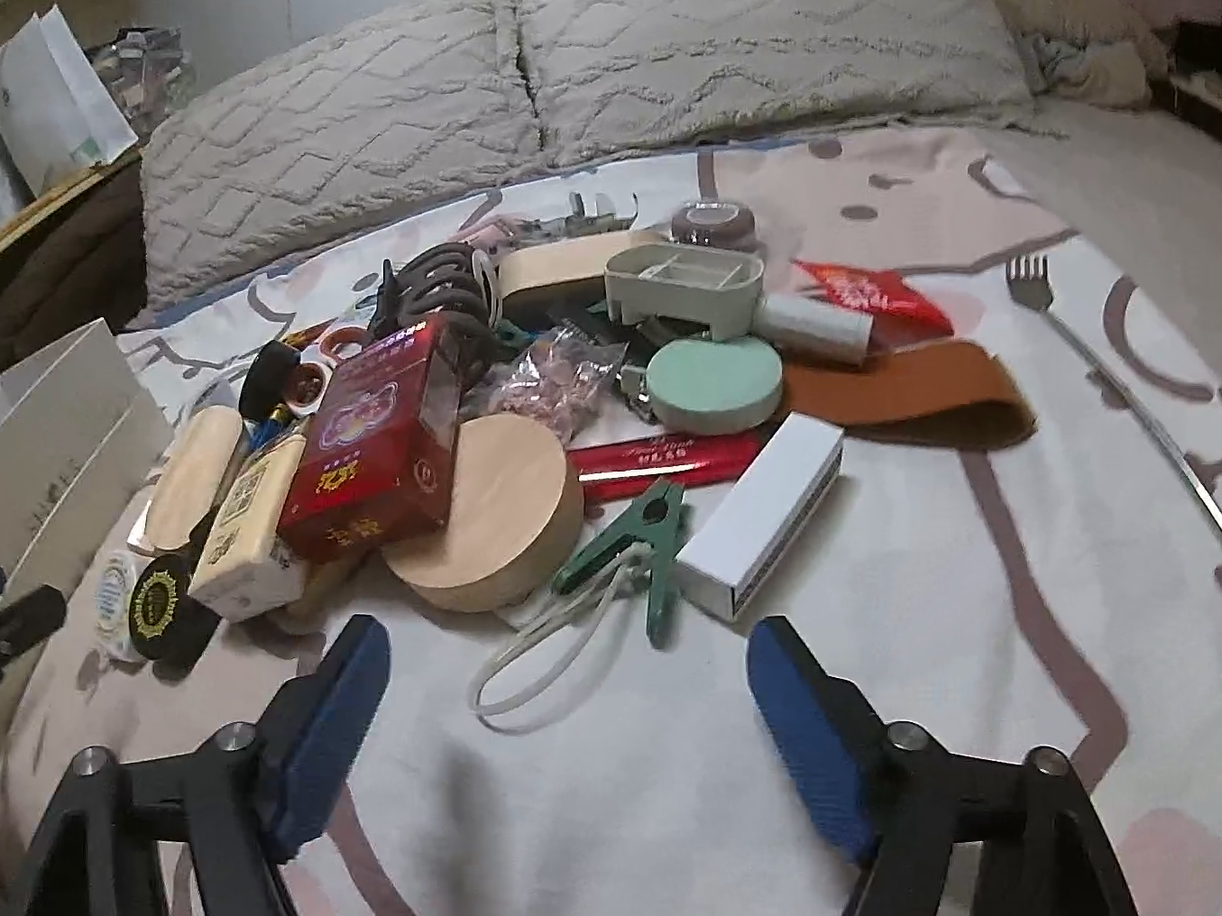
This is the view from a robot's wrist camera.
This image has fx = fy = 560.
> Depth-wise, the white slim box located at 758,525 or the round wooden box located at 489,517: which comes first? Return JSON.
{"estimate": "white slim box"}
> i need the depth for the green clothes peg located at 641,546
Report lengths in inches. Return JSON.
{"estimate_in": 6.0}
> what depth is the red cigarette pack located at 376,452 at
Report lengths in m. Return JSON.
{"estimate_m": 0.161}
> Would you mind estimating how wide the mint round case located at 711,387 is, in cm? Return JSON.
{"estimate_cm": 4.8}
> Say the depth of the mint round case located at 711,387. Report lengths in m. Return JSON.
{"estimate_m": 0.182}
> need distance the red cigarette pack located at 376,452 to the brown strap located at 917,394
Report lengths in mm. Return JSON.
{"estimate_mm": 177}
